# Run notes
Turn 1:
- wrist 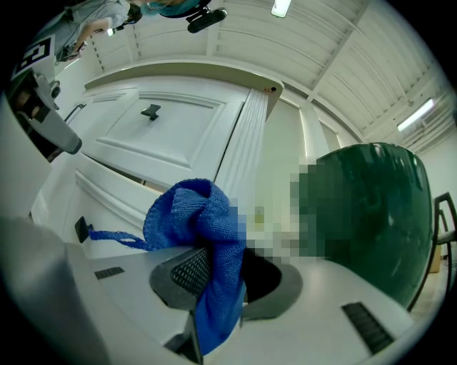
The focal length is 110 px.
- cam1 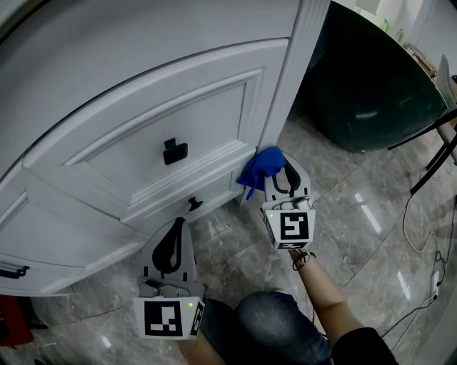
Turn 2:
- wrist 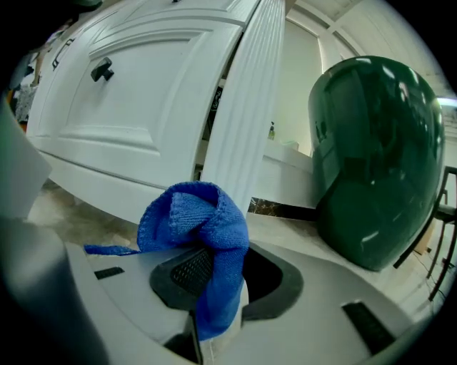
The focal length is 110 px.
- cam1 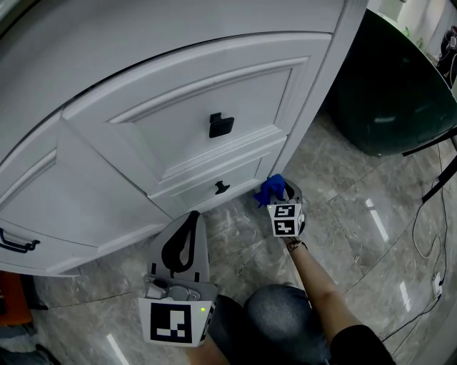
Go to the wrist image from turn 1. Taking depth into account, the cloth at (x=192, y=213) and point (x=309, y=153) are 158.3 cm apart.
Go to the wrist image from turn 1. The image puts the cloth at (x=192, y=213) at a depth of 6.4 cm.
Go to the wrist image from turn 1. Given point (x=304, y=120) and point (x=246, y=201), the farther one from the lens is point (x=304, y=120).
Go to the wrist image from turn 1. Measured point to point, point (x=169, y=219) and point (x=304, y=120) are 218.1 cm apart.
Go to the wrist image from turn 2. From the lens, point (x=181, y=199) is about 6.7 cm away.
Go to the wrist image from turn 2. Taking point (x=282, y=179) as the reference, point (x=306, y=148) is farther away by 16.5 cm.
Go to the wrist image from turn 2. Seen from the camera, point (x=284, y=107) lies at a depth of 67.5 cm.
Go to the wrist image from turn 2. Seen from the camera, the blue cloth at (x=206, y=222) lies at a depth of 6.3 cm.
